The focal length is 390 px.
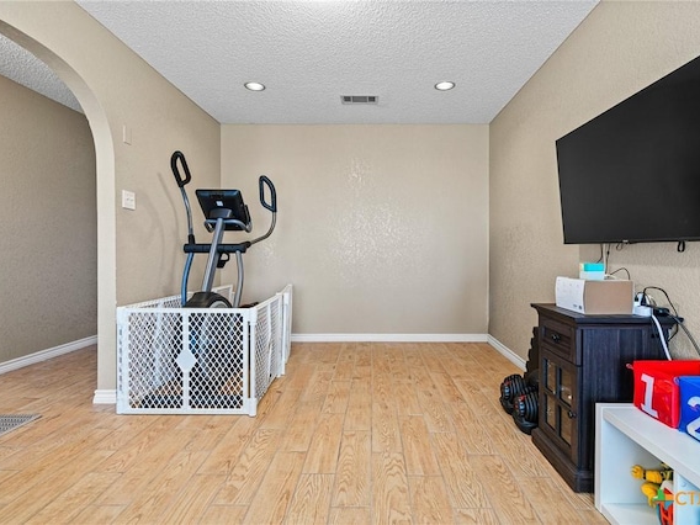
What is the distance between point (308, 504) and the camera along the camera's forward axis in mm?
1499

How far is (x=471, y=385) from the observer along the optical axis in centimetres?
283

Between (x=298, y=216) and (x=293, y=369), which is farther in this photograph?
(x=298, y=216)

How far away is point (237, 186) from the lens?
431 centimetres

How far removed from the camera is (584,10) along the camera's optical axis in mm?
2165

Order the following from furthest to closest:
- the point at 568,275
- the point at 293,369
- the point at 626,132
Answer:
the point at 293,369, the point at 568,275, the point at 626,132

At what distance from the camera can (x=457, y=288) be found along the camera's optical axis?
419 cm

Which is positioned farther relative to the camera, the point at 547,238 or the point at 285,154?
the point at 285,154

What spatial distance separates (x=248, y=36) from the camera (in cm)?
255

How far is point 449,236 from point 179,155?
2730 millimetres

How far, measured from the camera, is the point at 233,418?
7.60 ft

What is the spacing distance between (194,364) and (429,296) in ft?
8.50

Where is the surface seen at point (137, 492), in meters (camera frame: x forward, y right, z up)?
(1.60, -0.86, -0.94)

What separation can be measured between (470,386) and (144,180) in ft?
9.27

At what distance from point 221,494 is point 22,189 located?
10.8 feet

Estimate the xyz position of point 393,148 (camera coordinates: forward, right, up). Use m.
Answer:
(4.20, 0.48, 1.24)

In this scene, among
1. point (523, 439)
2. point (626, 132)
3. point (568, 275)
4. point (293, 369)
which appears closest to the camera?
point (626, 132)

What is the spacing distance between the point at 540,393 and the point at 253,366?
5.29ft

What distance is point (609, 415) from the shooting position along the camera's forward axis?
1.37m

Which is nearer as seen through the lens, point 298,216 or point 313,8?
point 313,8

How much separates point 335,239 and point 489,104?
2032 millimetres

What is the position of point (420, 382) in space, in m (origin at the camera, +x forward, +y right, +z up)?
(2.89, 0.54, -0.91)

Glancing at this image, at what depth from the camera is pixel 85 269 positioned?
4032 mm
